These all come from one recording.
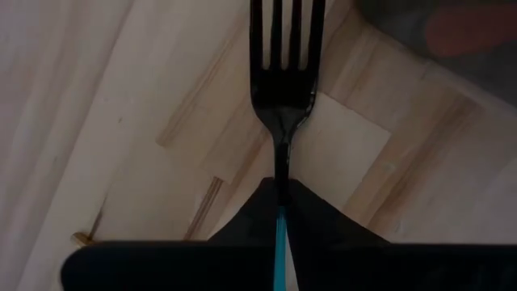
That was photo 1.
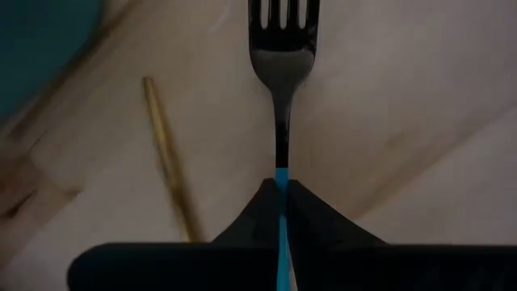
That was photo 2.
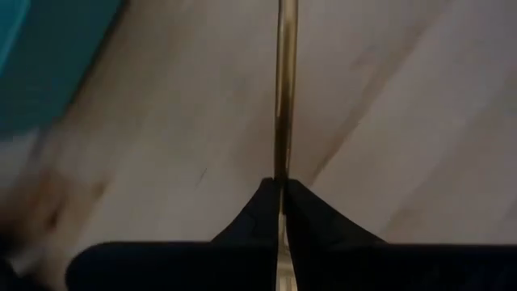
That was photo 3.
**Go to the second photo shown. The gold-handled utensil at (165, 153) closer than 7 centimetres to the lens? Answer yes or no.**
No

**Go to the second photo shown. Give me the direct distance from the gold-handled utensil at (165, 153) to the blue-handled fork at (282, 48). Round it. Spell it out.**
Seven centimetres

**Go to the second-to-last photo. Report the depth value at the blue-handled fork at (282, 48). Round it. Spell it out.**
Nine centimetres

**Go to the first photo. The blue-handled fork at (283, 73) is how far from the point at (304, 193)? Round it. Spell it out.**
Four centimetres

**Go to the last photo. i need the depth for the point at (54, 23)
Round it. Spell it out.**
Nine centimetres

